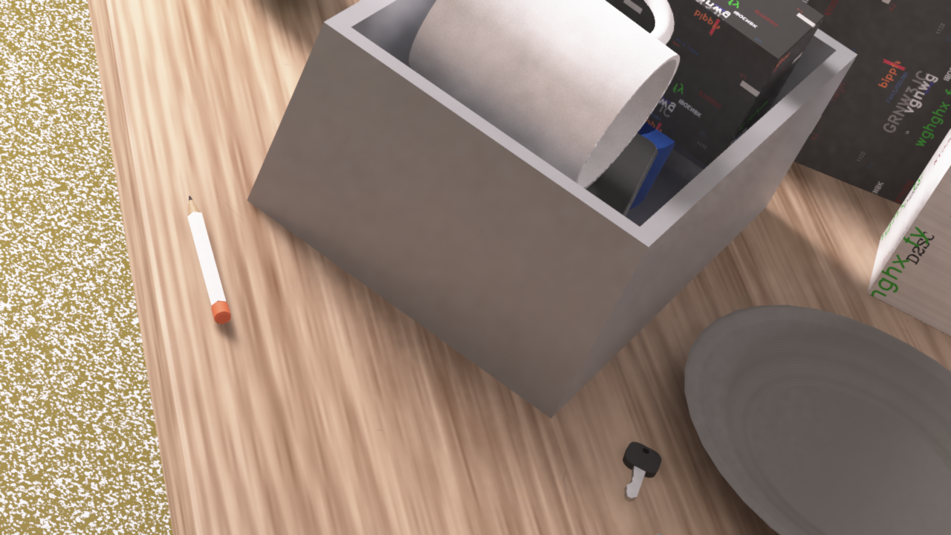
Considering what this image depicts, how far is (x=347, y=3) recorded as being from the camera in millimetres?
1449

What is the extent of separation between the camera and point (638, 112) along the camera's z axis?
1274 millimetres

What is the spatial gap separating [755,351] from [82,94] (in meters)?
1.191

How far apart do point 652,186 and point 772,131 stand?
0.493 ft

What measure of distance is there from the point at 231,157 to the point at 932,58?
45.5 centimetres

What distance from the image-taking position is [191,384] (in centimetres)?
113.3

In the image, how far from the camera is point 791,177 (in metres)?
1.499

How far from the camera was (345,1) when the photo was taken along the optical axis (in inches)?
57.08

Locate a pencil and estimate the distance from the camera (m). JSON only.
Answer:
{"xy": [208, 265], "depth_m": 1.193}

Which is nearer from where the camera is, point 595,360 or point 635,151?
point 595,360

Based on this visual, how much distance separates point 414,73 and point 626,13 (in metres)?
0.205

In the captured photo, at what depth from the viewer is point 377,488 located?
1.129 metres

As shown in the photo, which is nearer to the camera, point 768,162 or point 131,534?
point 768,162

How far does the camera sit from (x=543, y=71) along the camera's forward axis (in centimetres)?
119.8

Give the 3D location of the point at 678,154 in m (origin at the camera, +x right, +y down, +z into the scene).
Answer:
(0.125, -0.070, 1.461)

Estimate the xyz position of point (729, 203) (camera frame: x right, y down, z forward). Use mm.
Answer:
(140, -35, 1306)

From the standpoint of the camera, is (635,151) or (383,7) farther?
(635,151)

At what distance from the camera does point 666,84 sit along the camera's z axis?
126.0 cm
